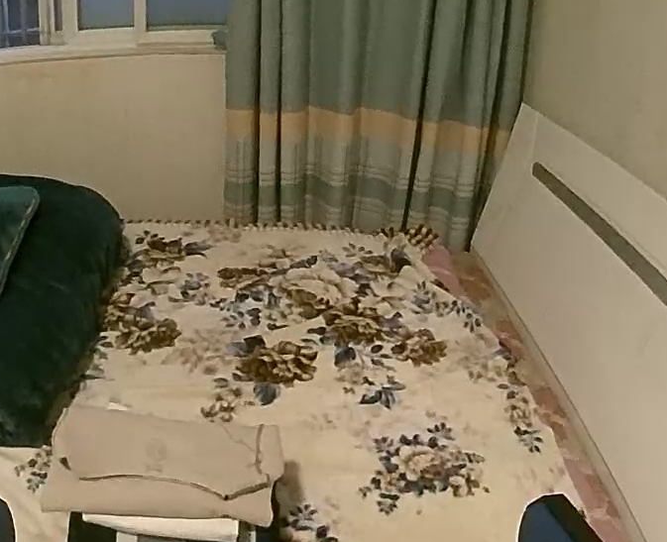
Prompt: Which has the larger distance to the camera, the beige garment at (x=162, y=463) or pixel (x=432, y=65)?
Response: Pixel (x=432, y=65)

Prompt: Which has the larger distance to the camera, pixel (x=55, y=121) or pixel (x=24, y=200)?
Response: Pixel (x=55, y=121)

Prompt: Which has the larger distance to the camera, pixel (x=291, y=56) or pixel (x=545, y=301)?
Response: Pixel (x=291, y=56)

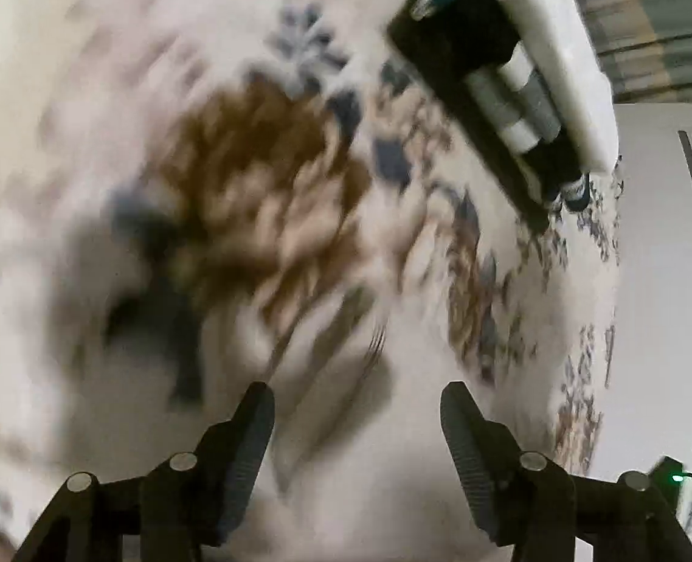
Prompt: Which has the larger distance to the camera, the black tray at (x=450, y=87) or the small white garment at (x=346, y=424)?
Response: The black tray

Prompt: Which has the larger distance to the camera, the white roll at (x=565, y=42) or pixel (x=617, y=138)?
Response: Pixel (x=617, y=138)

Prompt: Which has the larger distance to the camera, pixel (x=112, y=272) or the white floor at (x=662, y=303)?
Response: The white floor at (x=662, y=303)

